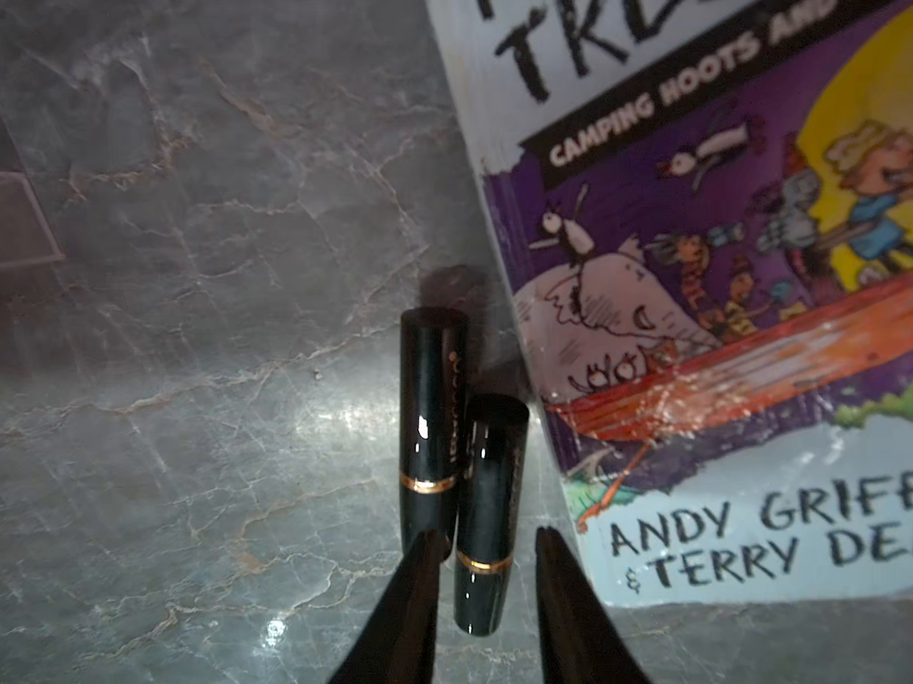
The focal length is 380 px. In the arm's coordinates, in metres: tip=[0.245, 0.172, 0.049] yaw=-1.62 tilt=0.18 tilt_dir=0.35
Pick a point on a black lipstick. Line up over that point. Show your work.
Black lipstick: pixel (497, 414)
Where the gripper would land: (489, 487)
Error right in the picture ~ 0.002 m
Error up in the picture ~ 0.021 m
Picture right, in the arm's axes = (cos(yaw), sin(yaw)) = (cos(-1.62), sin(-1.62)) = (-0.049, -0.999)
Picture up, in the arm's axes = (-sin(yaw), cos(yaw)) = (0.999, -0.049)
Move = error right * picture right + error up * picture up = 0.002 * (-0.049, -0.999) + 0.021 * (0.999, -0.049) = (0.021, -0.003) m
Target = tip + move = (0.245, 0.172) + (0.021, -0.003) = (0.266, 0.169) m
Distance to move = sqrt(0.021**2 + (-0.003)**2) = 0.021 m
Lined up already (within 0.02 m)? 0.021 >= 0.02, so no
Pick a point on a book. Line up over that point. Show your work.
Book: pixel (756, 176)
Where the gripper would land: (489, 487)
Error right in the picture ~ 0.055 m
Error up in the picture ~ 0.083 m
Picture right, in the arm's axes = (cos(yaw), sin(yaw)) = (cos(-1.62), sin(-1.62)) = (-0.049, -0.999)
Picture up, in the arm's axes = (-sin(yaw), cos(yaw)) = (0.999, -0.049)
Move = error right * picture right + error up * picture up = 0.055 * (-0.049, -0.999) + 0.083 * (0.999, -0.049) = (0.080, -0.059) m
Target = tip + move = (0.245, 0.172) + (0.080, -0.059) = (0.325, 0.113) m
Distance to move = sqrt(0.080**2 + (-0.059)**2) = 0.099 m
Lined up already (within 0.02 m)? 0.099 >= 0.02, so no
